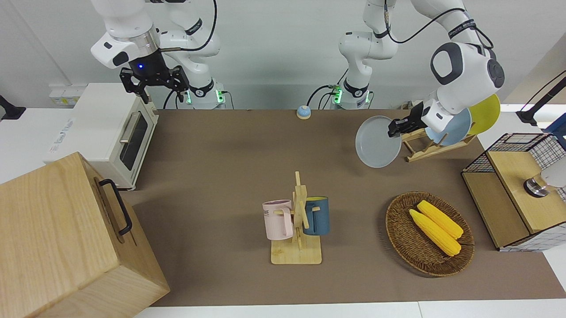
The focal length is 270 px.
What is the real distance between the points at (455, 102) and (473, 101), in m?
0.040
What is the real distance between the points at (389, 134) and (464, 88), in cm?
28.2
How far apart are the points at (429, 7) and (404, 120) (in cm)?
32.1
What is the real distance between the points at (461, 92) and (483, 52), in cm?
14.4
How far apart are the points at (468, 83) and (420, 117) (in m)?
0.157
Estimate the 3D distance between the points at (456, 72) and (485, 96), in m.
0.091
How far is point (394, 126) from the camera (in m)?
0.852
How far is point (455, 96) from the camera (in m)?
0.698
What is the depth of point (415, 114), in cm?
81.0
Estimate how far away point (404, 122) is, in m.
0.845
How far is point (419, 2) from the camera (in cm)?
77.1
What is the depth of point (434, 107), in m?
0.741
